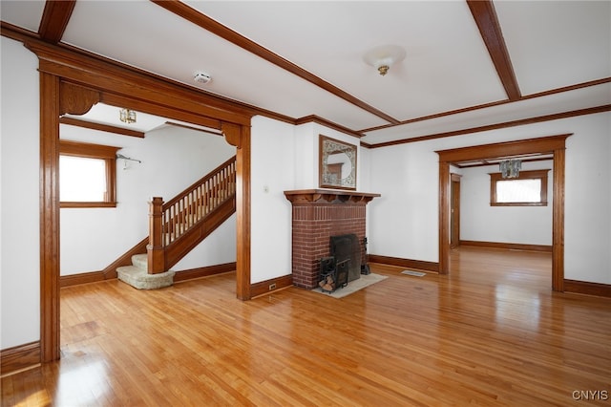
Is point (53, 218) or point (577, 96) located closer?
point (53, 218)

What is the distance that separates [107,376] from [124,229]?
12.0 ft

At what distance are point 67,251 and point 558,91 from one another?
287 inches

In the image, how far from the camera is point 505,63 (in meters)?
2.70

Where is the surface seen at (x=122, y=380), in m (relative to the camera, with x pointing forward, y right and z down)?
(2.08, -1.35, 1.30)

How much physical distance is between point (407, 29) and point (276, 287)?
3.60 metres

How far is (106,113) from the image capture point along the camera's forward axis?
4.36m

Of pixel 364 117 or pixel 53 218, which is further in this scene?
pixel 364 117

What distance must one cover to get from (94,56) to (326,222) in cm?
347

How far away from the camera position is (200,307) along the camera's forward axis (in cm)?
362

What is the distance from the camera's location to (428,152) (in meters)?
5.65

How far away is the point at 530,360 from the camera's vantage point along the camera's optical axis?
2.34m

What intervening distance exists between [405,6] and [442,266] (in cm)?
465

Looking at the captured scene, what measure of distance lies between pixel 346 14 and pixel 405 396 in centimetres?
268

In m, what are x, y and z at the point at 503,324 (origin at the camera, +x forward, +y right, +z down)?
(3.07, 2.16, 1.31)

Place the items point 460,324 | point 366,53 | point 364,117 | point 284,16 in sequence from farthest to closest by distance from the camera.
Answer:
1. point 364,117
2. point 460,324
3. point 366,53
4. point 284,16

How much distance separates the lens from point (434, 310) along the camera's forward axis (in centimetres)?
348

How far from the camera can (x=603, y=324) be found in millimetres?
3061

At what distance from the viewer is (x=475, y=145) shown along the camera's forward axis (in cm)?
508

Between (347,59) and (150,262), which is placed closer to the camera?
(347,59)

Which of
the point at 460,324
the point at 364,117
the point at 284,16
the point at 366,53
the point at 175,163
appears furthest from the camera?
the point at 175,163

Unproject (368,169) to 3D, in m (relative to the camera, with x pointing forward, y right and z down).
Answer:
(6.46, 1.45, -0.78)

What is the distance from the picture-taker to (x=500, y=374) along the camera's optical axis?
84.4 inches
